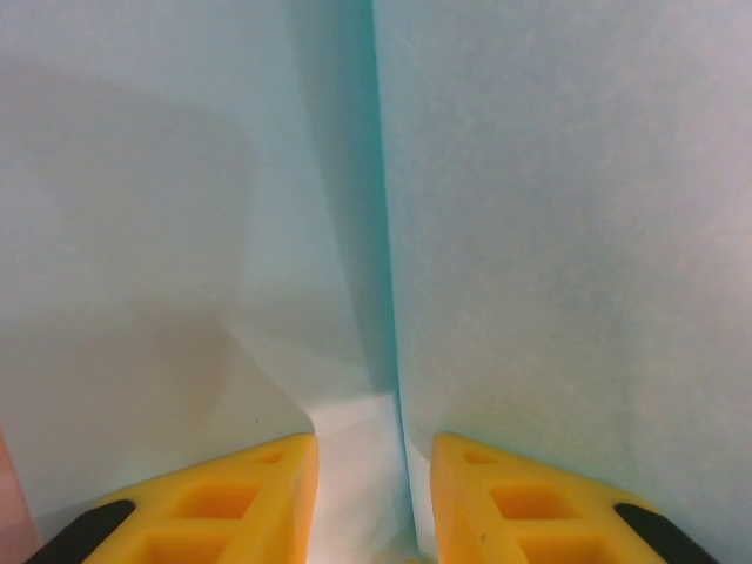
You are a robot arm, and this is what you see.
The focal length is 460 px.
How far sideways, vertically and forward or back is the paper located at (541, 235) from the tool tip, in inches? Answer: right by 0.8 inches, up by 2.0 inches and back by 0.5 inches
